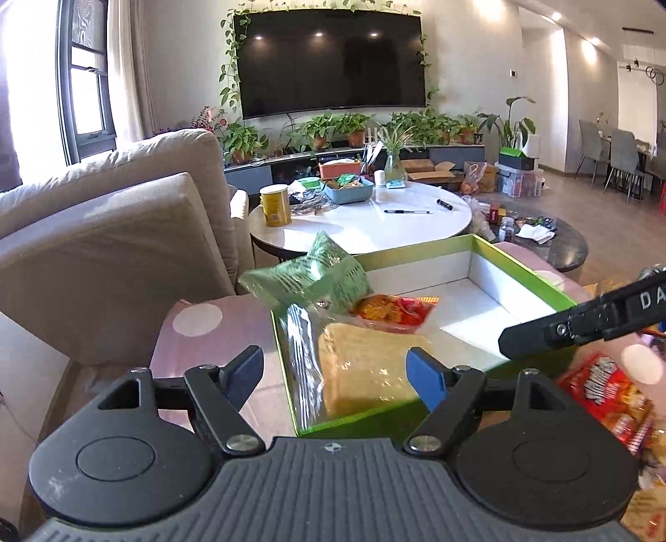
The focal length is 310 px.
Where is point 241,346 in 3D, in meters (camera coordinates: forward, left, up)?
(0.340, 0.103, -0.075)

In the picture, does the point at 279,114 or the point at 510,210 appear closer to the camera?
the point at 510,210

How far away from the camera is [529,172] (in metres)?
2.281

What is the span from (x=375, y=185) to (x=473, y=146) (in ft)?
6.147

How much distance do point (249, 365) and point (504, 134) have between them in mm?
3328

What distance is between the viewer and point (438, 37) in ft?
7.009

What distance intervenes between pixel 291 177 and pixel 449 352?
2.228 meters

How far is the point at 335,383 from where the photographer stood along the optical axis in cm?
19.8

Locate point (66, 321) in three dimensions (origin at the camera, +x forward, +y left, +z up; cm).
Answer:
(46.7, 55.3, -8.5)

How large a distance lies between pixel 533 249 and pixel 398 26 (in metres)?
2.383

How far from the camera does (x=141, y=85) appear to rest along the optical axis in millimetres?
1626

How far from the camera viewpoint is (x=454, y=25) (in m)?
2.083

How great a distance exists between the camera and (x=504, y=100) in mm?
2579

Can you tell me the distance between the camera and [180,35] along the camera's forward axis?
163.7 centimetres

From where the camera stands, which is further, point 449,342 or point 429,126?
point 429,126

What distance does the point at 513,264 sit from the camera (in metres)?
0.322

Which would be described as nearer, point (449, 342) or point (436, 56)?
point (449, 342)
